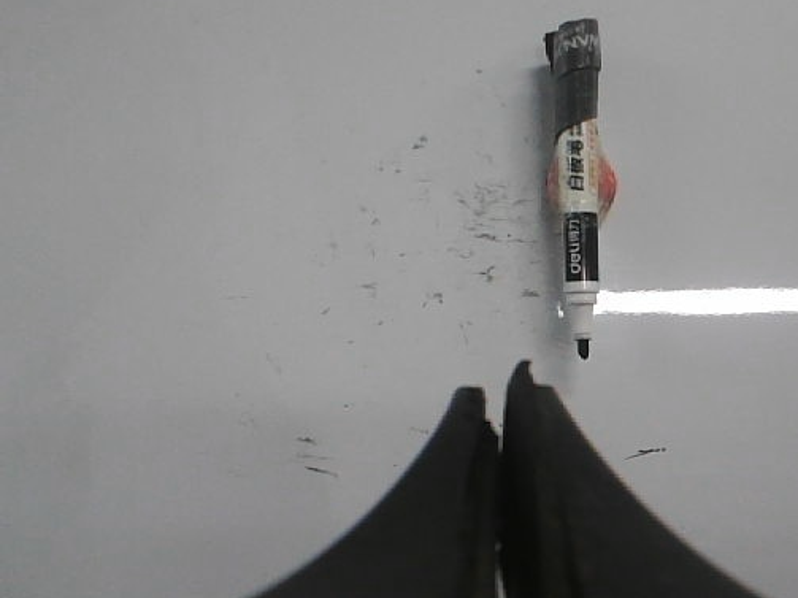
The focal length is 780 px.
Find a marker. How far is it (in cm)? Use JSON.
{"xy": [579, 181], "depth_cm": 31.3}
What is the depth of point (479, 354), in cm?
33.2
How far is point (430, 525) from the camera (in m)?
0.07
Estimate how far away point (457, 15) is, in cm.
34.6
